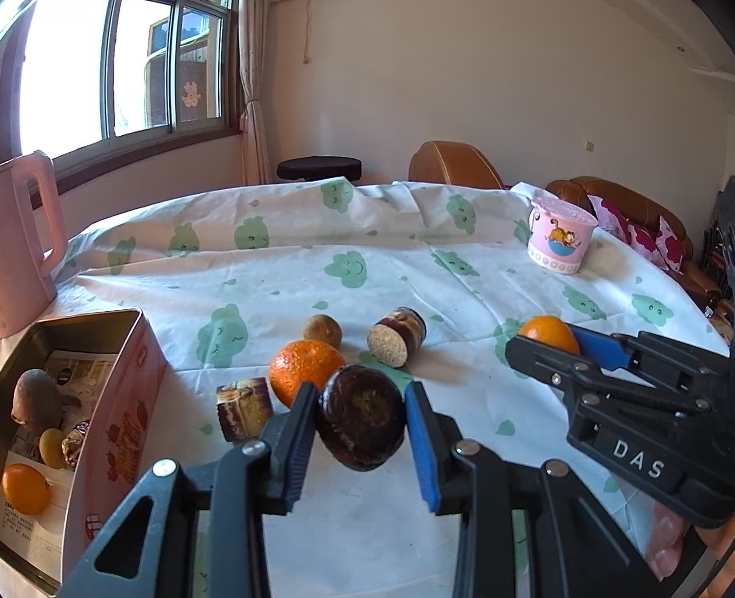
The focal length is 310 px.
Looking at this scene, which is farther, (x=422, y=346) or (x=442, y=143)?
(x=442, y=143)

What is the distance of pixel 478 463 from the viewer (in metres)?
0.069

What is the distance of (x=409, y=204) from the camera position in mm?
398

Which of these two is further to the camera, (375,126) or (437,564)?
(375,126)

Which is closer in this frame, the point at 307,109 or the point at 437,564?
the point at 437,564

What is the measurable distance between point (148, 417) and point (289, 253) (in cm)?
23.7

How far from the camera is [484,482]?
6.1cm

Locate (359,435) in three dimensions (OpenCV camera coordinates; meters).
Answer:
(-0.003, 0.047, 0.097)

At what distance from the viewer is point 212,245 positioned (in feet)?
1.111

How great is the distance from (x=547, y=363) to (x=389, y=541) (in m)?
0.112

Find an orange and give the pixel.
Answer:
(24, 488)

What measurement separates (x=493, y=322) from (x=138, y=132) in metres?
1.706

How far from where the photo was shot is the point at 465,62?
5.786 feet

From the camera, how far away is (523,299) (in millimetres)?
292

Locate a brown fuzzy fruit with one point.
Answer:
(35, 405)

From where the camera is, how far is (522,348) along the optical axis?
0.452ft

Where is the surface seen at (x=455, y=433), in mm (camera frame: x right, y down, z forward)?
(28, 42, 86)

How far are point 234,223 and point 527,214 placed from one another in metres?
0.446

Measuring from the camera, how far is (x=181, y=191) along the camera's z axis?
1416 mm

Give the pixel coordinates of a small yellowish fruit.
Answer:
(53,448)
